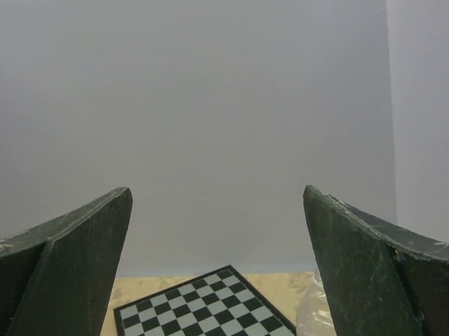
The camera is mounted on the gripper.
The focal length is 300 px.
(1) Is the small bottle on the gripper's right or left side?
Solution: From what I can see, right.
